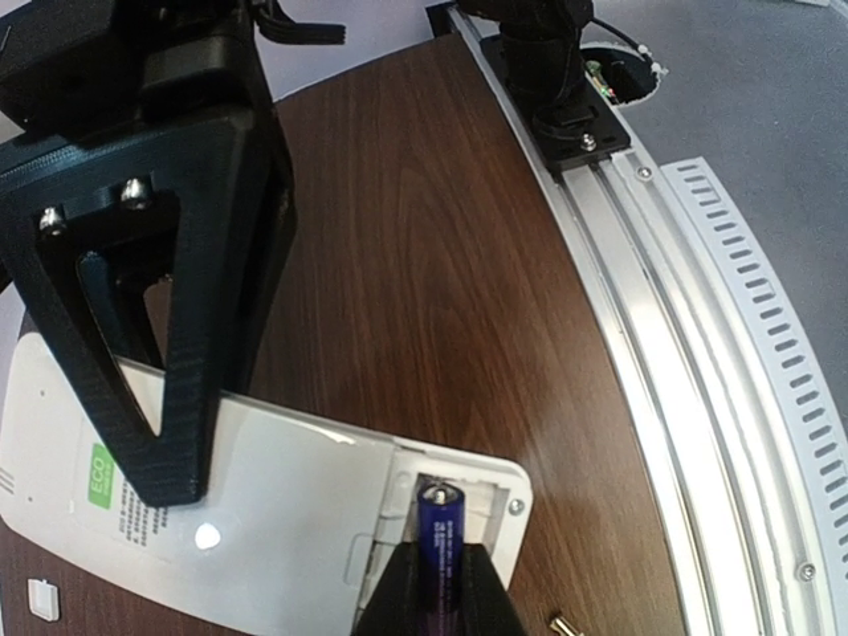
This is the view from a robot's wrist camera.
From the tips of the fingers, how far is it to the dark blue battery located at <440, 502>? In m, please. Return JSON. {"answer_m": 0.021}
